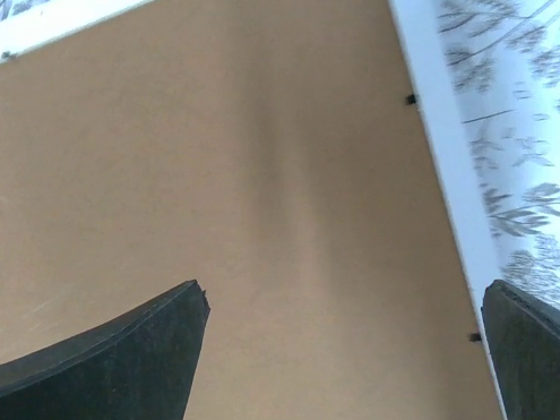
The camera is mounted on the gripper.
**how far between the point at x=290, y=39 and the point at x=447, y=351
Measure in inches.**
7.7 in

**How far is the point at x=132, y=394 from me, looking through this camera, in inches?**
Roughly 4.1 in from the viewpoint.

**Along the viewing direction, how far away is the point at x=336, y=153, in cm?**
Around 27.3 cm.

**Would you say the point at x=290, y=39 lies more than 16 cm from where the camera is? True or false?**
True.

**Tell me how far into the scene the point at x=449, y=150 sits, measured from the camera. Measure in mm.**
254 mm from the camera.

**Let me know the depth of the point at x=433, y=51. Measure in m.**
0.250 m.

